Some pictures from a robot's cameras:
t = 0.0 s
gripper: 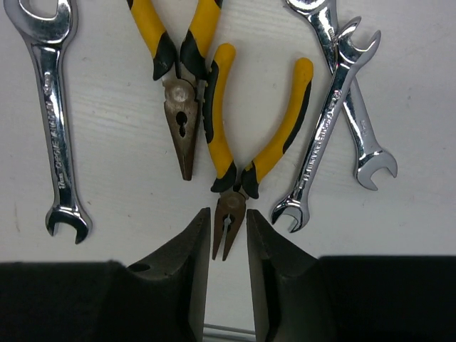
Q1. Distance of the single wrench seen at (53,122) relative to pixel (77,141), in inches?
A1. 0.7

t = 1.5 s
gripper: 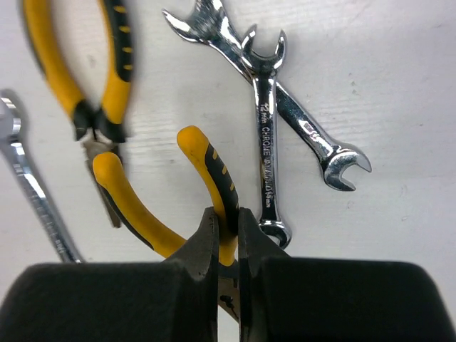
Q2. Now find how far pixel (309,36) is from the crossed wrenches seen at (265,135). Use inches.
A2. 2.3

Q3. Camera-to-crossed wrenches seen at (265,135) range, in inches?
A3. 6.7

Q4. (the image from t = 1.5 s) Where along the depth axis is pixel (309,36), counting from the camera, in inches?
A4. 5.9

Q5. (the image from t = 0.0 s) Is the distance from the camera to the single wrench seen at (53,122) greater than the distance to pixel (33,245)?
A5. no

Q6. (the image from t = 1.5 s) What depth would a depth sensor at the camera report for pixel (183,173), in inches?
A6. 7.6

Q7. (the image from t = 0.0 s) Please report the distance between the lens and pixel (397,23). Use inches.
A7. 6.4

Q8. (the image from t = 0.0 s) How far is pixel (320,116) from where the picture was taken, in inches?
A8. 7.1

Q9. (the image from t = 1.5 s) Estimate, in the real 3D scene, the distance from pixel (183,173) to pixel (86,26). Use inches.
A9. 4.1

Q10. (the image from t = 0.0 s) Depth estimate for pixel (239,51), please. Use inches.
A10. 6.7

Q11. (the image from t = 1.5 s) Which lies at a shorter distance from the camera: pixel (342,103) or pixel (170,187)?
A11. pixel (342,103)

